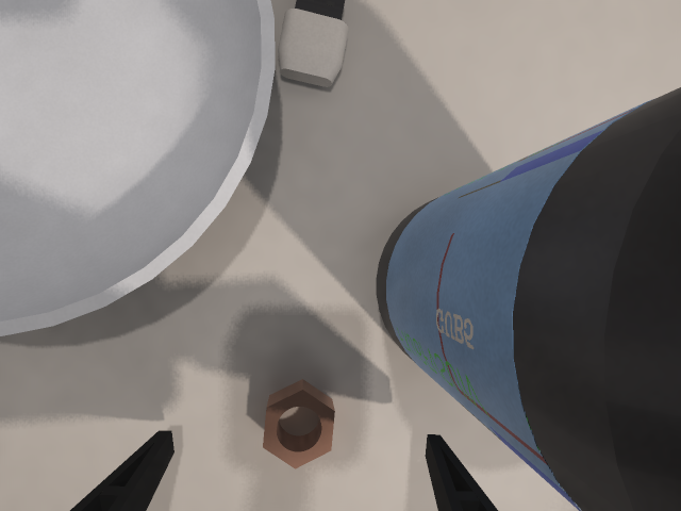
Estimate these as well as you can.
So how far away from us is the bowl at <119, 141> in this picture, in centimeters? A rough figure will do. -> 11 centimeters.
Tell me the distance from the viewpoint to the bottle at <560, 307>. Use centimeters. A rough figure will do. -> 4 centimeters.
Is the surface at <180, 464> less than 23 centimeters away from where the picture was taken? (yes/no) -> Yes.
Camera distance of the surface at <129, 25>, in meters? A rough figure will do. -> 0.11 meters.
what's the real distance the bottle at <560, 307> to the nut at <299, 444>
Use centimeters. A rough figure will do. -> 10 centimeters.
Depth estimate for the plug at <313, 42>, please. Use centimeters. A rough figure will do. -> 12 centimeters.
